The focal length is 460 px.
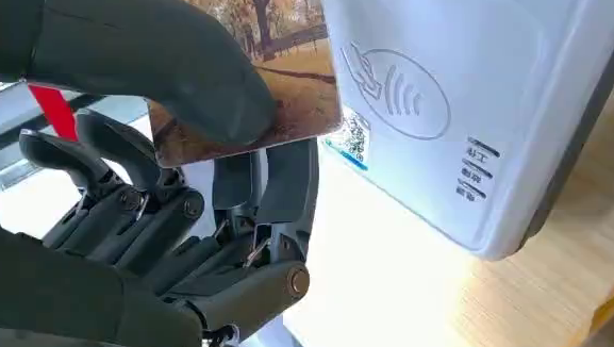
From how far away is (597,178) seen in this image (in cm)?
14.4

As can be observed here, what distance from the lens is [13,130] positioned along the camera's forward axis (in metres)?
3.382

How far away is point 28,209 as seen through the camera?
2.930 m

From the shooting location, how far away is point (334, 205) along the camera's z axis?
0.285 meters

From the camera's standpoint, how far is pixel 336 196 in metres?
0.277

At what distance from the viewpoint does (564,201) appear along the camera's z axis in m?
0.158

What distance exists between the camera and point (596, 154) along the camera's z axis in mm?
141
